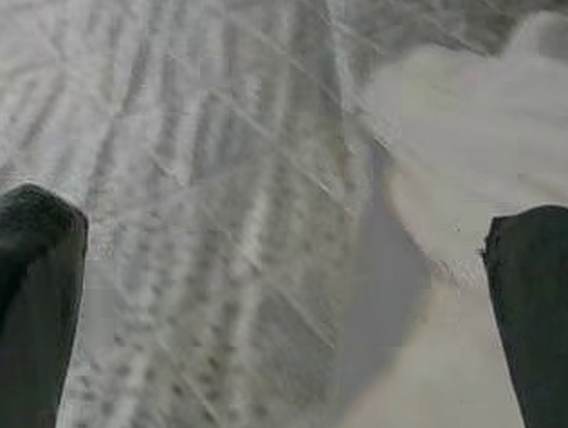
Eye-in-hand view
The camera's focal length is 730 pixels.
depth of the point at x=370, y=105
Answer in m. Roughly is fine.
Depth: 0.54 metres.

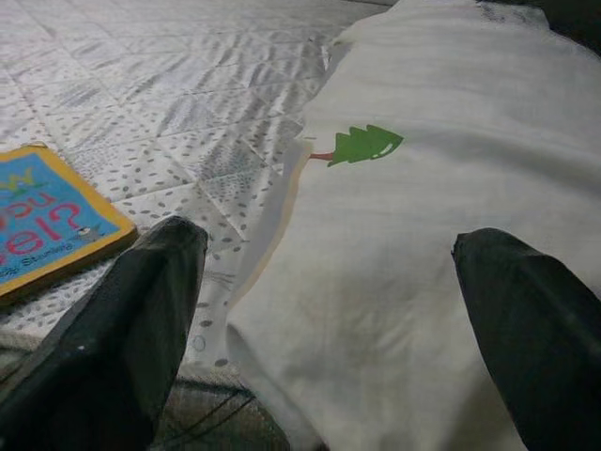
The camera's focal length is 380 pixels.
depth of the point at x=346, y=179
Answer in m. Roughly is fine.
Depth: 0.23 metres.

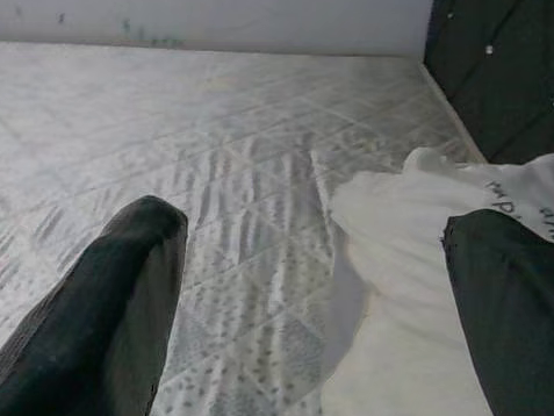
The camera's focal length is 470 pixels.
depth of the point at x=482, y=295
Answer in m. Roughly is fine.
Depth: 0.09 metres.

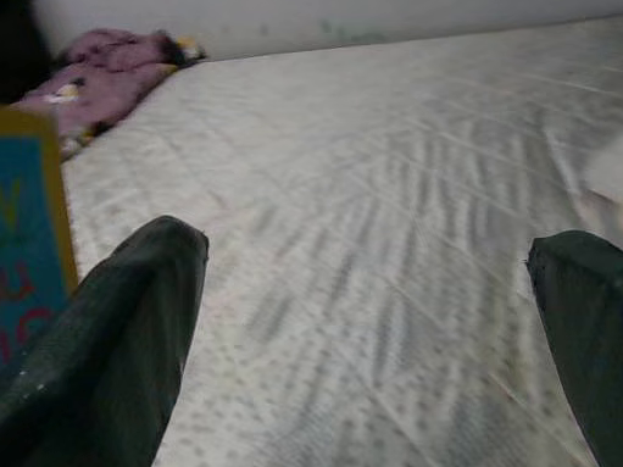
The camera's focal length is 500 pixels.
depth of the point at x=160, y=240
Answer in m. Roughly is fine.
Depth: 0.09 metres.

